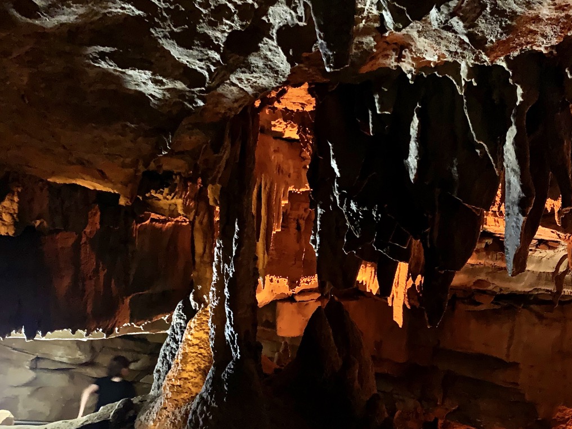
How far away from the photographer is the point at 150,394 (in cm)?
431

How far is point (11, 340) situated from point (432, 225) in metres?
9.57

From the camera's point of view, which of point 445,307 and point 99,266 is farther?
point 99,266

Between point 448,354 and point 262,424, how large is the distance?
4.58 m

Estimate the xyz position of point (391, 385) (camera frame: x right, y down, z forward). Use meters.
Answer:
(1.64, 2.66, 7.13)

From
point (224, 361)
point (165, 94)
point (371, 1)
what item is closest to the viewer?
point (371, 1)

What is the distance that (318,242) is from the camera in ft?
10.5

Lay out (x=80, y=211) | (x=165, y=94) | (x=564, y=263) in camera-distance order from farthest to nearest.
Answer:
(x=564, y=263) > (x=80, y=211) > (x=165, y=94)

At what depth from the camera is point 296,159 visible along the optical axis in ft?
18.1

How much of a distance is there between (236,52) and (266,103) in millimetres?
1372

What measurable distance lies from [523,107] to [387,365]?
19.3ft

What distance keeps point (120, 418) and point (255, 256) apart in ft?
5.97

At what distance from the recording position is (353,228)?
3021 mm

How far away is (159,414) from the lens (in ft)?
11.9

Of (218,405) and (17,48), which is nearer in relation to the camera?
(17,48)

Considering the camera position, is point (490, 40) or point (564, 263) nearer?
point (490, 40)

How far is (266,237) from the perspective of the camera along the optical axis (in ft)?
15.5

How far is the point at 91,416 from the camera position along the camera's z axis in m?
4.23

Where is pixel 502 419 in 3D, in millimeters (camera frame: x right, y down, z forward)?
(3075, 2906, 6443)

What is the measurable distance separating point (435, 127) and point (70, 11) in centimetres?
185

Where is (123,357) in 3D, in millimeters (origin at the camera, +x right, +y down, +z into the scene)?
(-3301, 2911, 9607)

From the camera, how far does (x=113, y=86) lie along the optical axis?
2.72 meters

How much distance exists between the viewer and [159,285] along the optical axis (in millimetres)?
5376
